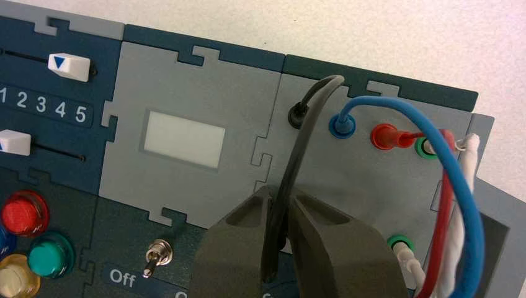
Question: Is the toggle switch at column 68, row 65 small enough across to fit a 30 millimeters opening?
Answer: yes

